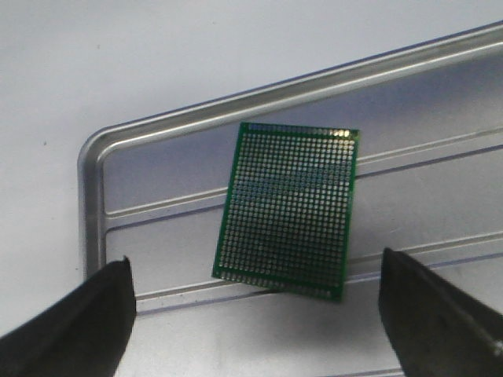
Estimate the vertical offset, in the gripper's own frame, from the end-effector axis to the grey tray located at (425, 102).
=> Up 4.0 cm
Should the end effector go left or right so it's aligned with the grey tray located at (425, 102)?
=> Right
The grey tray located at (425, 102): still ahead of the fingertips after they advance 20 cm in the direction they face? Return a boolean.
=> False
